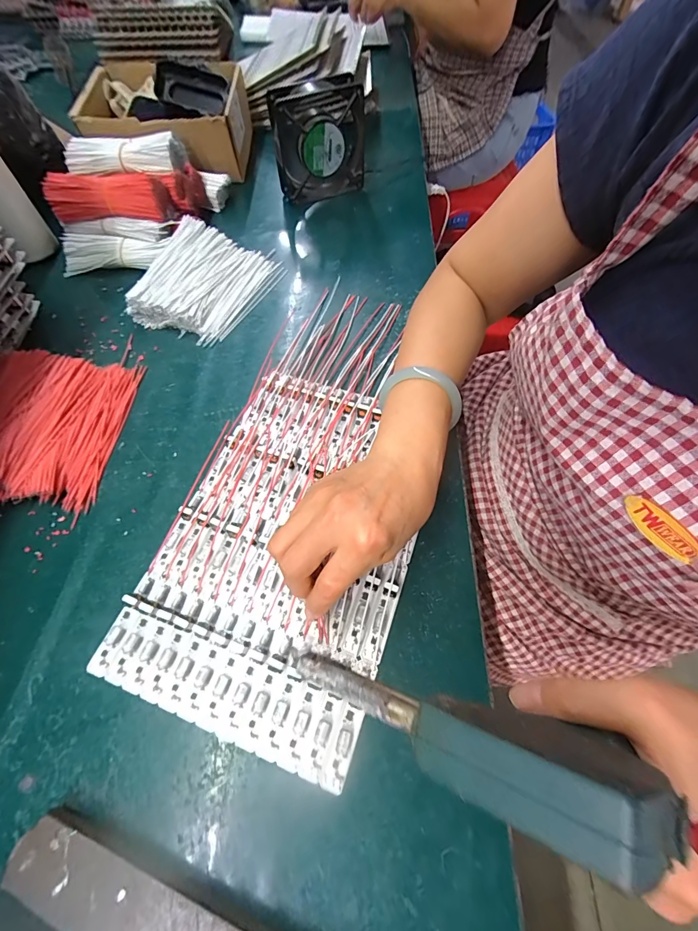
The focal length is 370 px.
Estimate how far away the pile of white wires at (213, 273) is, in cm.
43.8
